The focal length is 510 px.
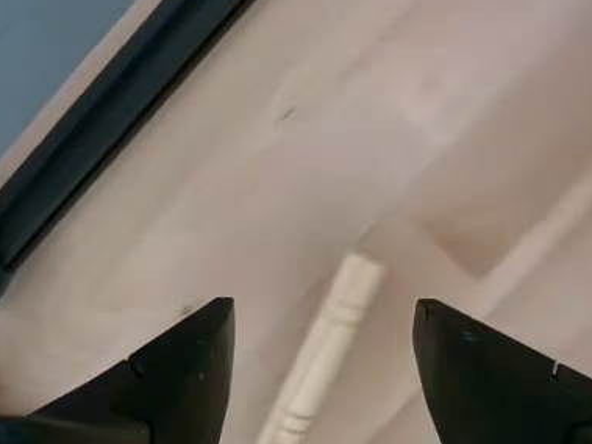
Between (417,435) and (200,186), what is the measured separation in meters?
0.139

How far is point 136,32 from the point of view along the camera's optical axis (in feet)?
0.672

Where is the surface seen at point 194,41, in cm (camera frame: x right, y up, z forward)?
(-4.0, 7.0, 19.7)

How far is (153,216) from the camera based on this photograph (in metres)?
0.214

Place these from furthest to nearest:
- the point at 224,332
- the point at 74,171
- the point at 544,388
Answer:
the point at 74,171, the point at 224,332, the point at 544,388

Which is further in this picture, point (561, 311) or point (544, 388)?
point (561, 311)

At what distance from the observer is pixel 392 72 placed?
20.8 centimetres

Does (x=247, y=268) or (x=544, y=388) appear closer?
(x=544, y=388)

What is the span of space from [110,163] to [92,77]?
0.036 metres

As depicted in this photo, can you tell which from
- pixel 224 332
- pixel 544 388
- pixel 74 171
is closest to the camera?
pixel 544 388

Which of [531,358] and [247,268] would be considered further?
[247,268]

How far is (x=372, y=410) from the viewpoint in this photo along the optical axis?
0.214m

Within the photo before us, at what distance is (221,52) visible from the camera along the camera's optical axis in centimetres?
21.0

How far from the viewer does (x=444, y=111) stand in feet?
0.682

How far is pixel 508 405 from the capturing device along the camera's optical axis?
7.1cm

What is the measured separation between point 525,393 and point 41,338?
0.690 ft

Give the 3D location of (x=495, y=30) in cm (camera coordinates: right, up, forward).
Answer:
(8.0, 7.6, 20.6)

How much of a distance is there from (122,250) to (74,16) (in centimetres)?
86.8

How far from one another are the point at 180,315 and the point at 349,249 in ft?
0.254

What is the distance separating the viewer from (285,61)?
20.9 cm

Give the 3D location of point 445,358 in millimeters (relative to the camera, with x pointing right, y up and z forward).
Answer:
(26, -24, 90)

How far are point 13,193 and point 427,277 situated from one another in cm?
17.7

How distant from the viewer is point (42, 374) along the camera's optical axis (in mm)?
219
